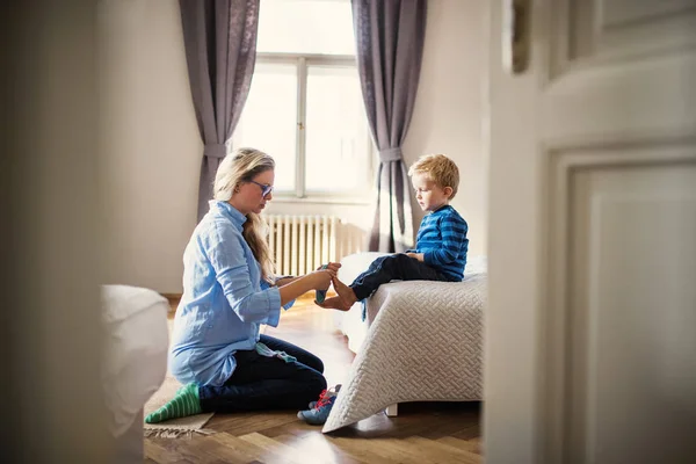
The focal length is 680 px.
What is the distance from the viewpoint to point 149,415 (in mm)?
2033

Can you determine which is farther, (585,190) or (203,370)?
(203,370)

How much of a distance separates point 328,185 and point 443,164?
2.73 metres

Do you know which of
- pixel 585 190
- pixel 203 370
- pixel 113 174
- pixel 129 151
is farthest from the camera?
pixel 129 151

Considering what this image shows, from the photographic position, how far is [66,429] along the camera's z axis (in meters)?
0.71

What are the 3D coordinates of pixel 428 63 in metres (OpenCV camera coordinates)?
(0.61, -1.27, 5.10)

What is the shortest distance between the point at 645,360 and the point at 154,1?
4.92 meters

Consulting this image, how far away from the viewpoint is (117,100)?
4.43m

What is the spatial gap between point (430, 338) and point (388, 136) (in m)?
3.11

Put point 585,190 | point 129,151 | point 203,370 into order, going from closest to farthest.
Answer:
point 585,190 < point 203,370 < point 129,151

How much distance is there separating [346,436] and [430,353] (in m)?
0.38

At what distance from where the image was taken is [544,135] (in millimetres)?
866

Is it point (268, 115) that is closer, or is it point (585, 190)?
point (585, 190)

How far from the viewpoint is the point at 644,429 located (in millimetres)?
833

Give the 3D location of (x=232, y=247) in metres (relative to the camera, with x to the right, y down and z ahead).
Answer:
(-0.35, 0.05, 2.08)

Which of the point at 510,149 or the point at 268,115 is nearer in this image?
the point at 510,149

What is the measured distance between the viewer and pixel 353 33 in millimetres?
5109

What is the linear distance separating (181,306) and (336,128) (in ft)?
10.7

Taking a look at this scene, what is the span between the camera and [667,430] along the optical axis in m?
0.81

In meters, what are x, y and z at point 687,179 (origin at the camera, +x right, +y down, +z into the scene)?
(0.39, -0.06, 0.78)

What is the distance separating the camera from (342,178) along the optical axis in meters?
5.28

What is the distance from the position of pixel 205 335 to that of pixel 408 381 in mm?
650

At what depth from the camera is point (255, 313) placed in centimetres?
205
